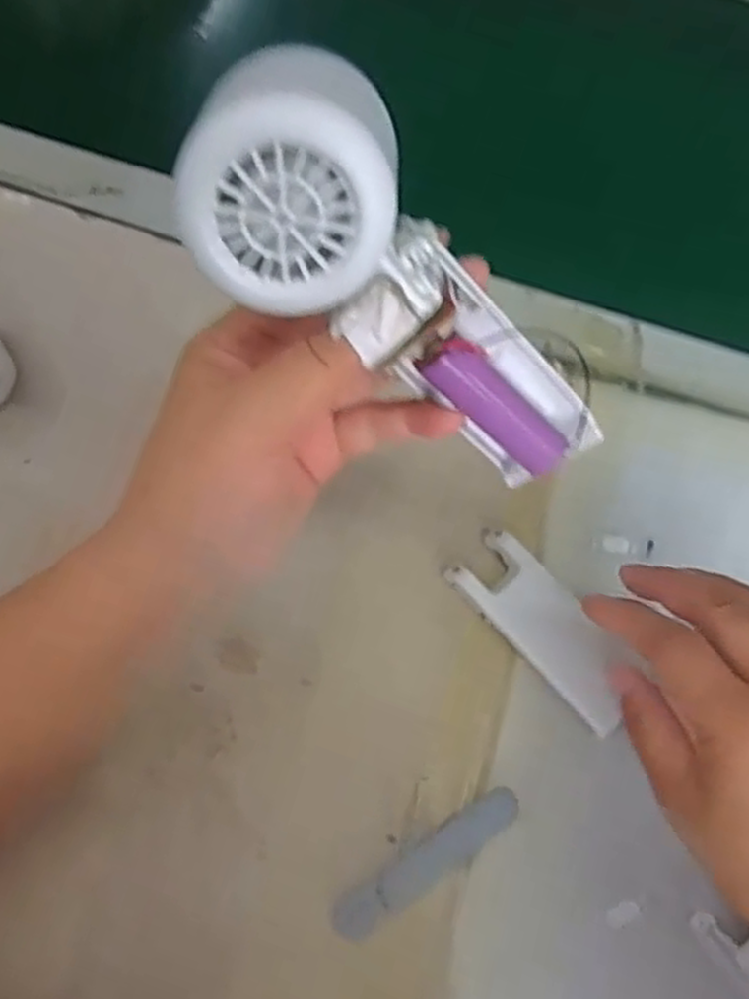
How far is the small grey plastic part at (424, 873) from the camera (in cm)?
35.1
